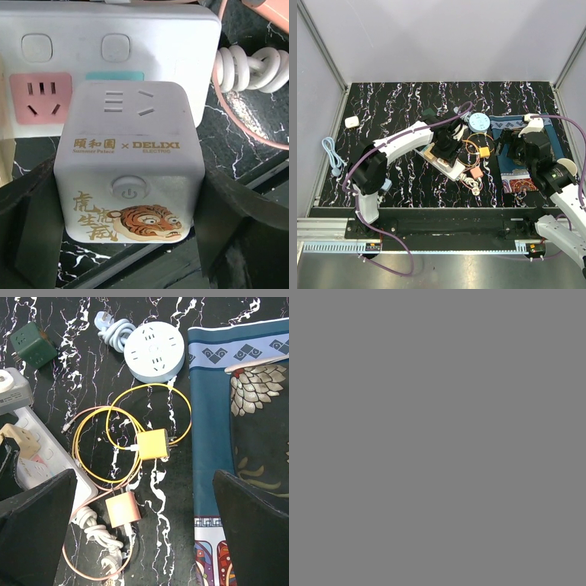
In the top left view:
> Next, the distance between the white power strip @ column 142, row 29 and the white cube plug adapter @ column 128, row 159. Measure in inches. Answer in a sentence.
My estimate is 3 inches.
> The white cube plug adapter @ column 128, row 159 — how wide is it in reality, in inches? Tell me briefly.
Around 2 inches across.
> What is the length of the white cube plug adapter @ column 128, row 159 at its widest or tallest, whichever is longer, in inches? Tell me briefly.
3 inches, roughly.
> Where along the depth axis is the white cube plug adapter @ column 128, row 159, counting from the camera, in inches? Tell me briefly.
4 inches from the camera.
